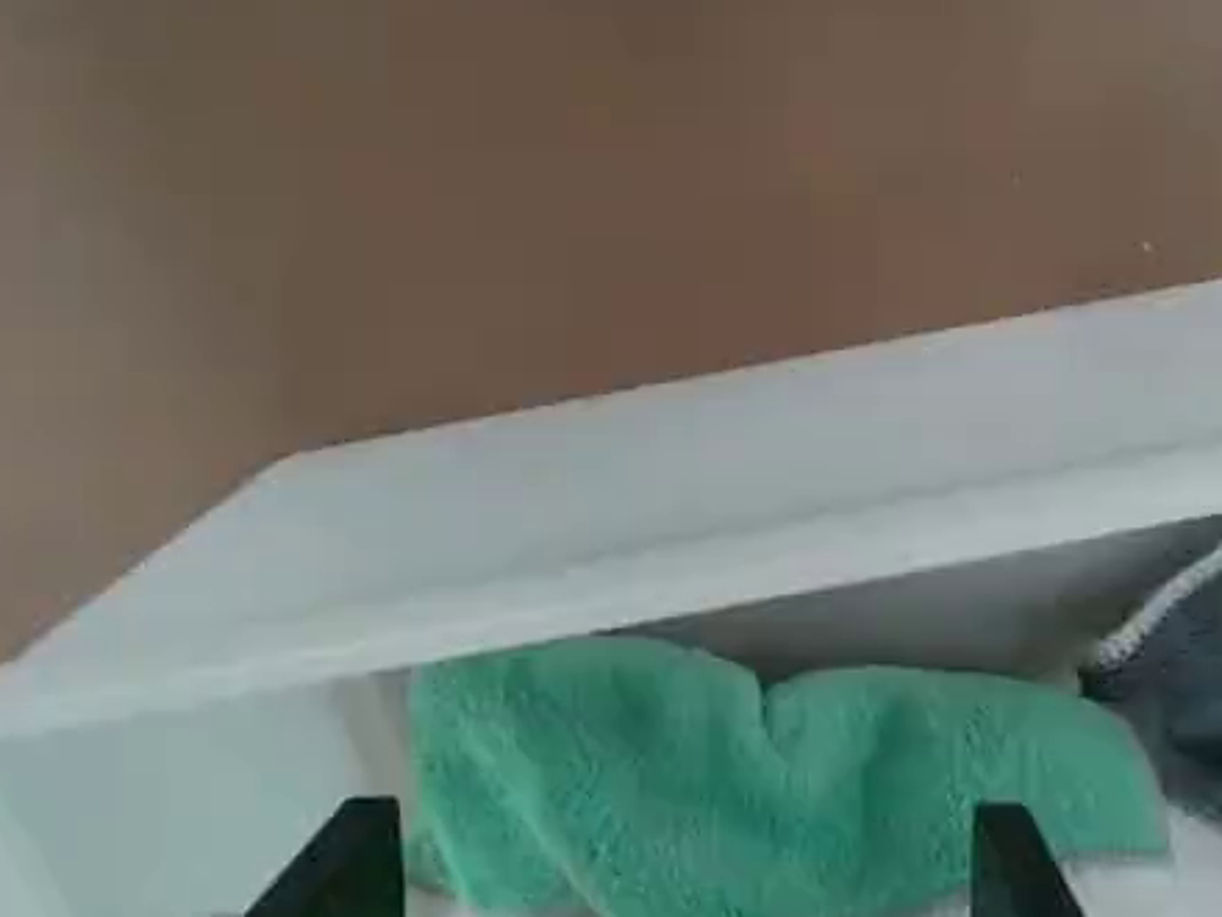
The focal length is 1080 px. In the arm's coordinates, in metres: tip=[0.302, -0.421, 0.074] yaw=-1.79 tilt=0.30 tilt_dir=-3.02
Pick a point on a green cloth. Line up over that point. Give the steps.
Green cloth: pixel (709, 862)
Spot straight below the gripper: (682, 646)
Gap right in the image ≈ 0.002 m
Gap up in the image ≈ -0.029 m
Image right, in the arm's axes = (cos(yaw), sin(yaw)) = (cos(-1.79), sin(-1.79)) = (-0.217, -0.976)
Image up, in the arm's axes = (-sin(yaw), cos(yaw)) = (0.976, -0.217)
Move = gap right · image right + gap up · image up = 0.002 · (-0.217, -0.976) + (-0.029) · (0.976, -0.217) = (-0.029, 0.004) m
Target = tip + move = (0.302, -0.421) + (-0.029, 0.004) = (0.273, -0.417) m
Length of the move = √((-0.029)² + 0.004²) = 0.029 m
Lined up before the move (within 0.02 m)? 0.029 ≥ 0.02, so no
